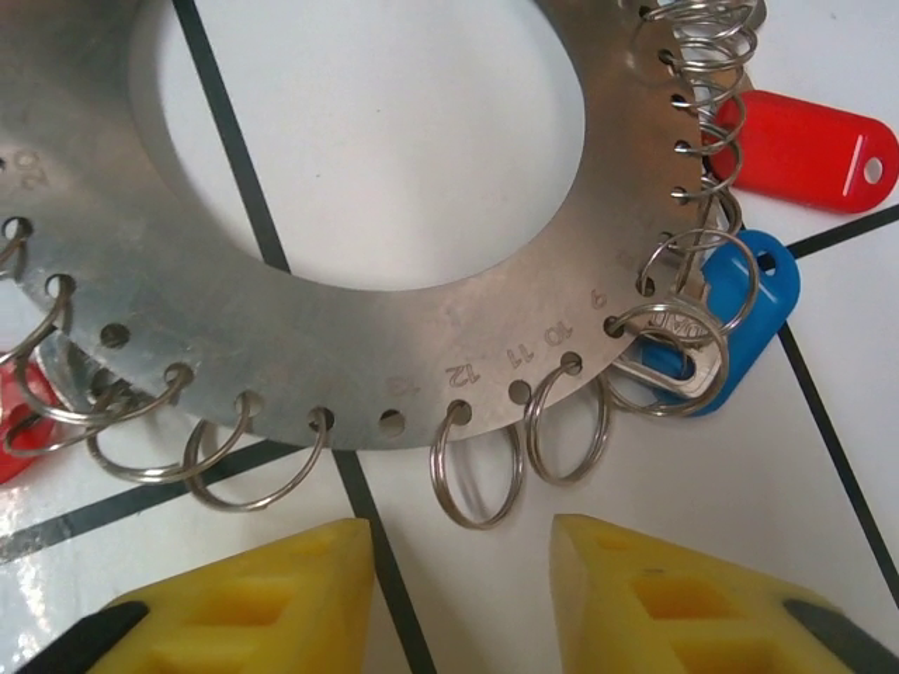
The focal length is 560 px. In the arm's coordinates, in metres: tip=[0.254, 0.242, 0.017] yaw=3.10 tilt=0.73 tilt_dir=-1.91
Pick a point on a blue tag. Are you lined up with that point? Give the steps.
Blue tag: at (725, 273)
Going straight down, the gripper lands at: (451, 542)
Error right in the image ≈ 0.058 m
Error up in the image ≈ 0.052 m
Image right, in the arm's axes = (cos(yaw), sin(yaw)) = (cos(3.10), sin(3.10)) = (-0.999, 0.042)
Image up, in the arm's axes = (-sin(yaw), cos(yaw)) = (-0.042, -0.999)
Move = error right * image right + error up * image up = 0.058 * (-0.999, 0.042) + 0.052 * (-0.042, -0.999) = (-0.060, -0.050) m
New position = tip + move = (0.254, 0.242) + (-0.060, -0.050) = (0.194, 0.192) m
Length of the move = sqrt((-0.060)^2 + (-0.050)^2) = 0.078 m
Lined up (within 0.02 m)? 0.078 >= 0.02, so no
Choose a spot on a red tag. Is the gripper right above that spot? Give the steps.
Red tag: at (809, 155)
Going straight down, the gripper lands at: (451, 542)
Error right in the image ≈ 0.085 m
Error up in the image ≈ 0.083 m
Image right, in the arm's axes = (cos(yaw), sin(yaw)) = (cos(3.10), sin(3.10)) = (-0.999, 0.042)
Image up, in the arm's axes = (-sin(yaw), cos(yaw)) = (-0.042, -0.999)
Move = error right * image right + error up * image up = 0.085 * (-0.999, 0.042) + 0.083 * (-0.042, -0.999) = (-0.088, -0.079) m
New position = tip + move = (0.254, 0.242) + (-0.088, -0.079) = (0.166, 0.163) m
Length of the move = sqrt((-0.088)^2 + (-0.079)^2) = 0.118 m
Lined up (within 0.02 m)? 0.118 >= 0.02, so no
